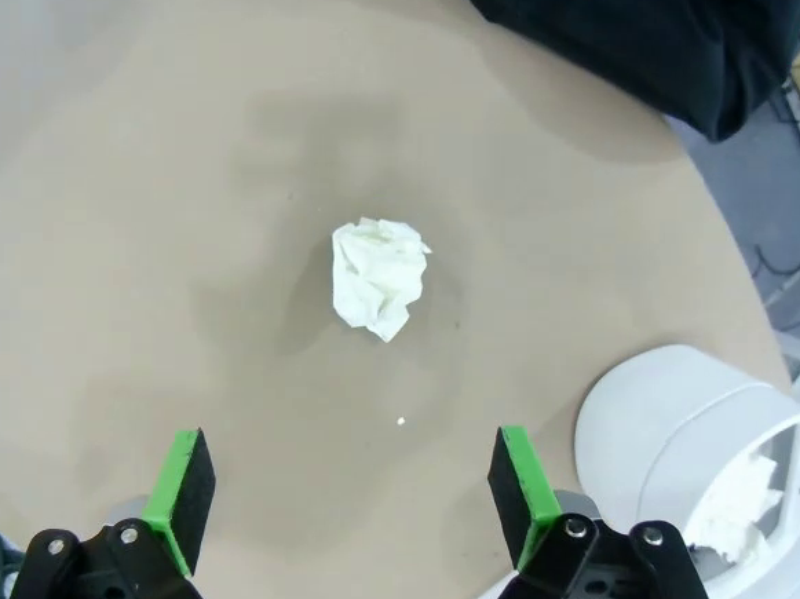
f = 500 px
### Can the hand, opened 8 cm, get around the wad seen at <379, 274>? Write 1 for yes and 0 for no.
1

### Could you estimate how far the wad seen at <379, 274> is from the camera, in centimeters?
27.2 cm

